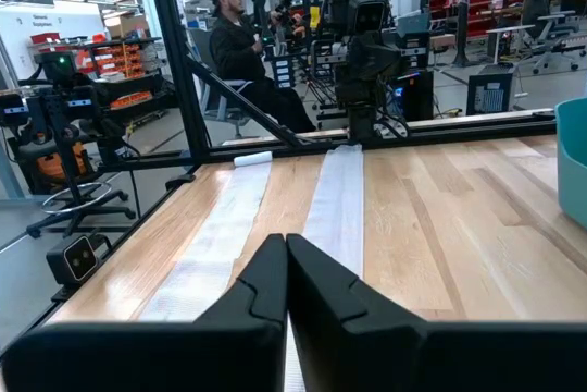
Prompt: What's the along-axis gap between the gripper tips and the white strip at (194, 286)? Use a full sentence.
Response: Measured along the approach axis, the fingertips are short of the white strip at (194, 286) by 0.233 m.

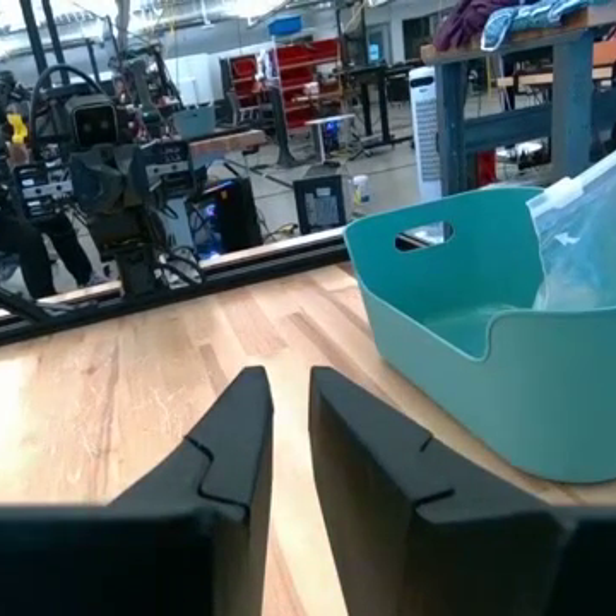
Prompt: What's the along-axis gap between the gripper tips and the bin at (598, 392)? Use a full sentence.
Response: Measured along the approach axis, the fingertips are short of the bin at (598, 392) by 0.154 m.

